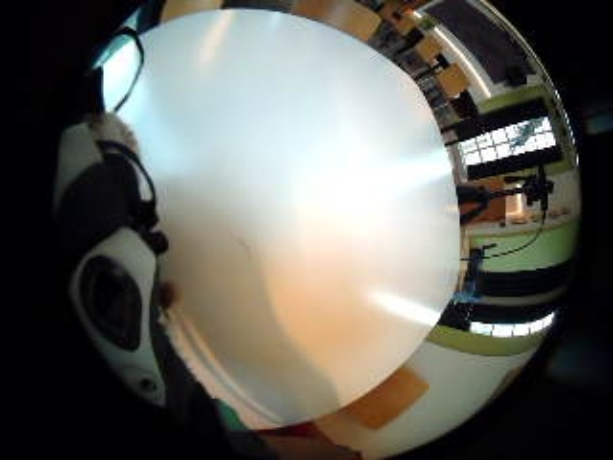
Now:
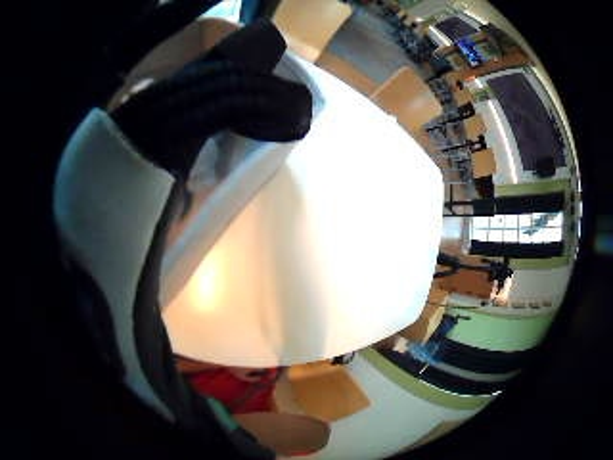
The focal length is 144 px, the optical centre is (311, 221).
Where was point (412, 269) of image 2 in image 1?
[434, 214]
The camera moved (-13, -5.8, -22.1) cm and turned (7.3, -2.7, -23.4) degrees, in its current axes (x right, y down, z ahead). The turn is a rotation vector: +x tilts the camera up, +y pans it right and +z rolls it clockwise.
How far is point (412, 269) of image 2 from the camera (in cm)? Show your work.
Same point in image 1: (434, 214)
Lens distortion: too large to triangulate
Depth by eye ≈ 42.6 cm
